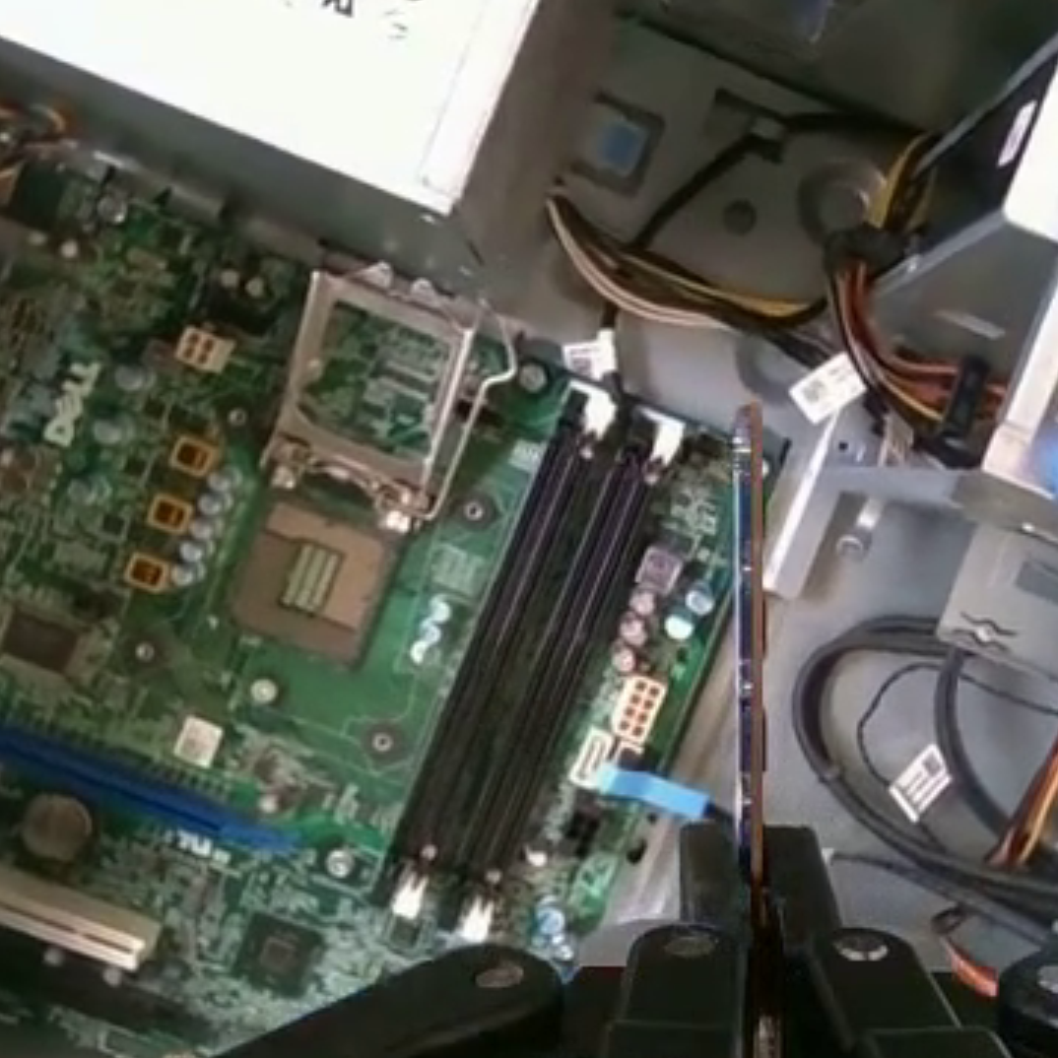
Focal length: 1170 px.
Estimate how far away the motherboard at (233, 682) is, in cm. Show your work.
Physical size ≈ 24.9 cm
Edge pixels: (124, 1056), (356, 262)
Apparent size = √((356 - 124)² + (1056 - 262)²) = 827 px
Depth = focal length · physical size / apparent size = 1170 · 24.9 / 827 = 35.2 cm
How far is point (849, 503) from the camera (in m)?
0.371
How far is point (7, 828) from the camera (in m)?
0.341
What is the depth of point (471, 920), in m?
0.337
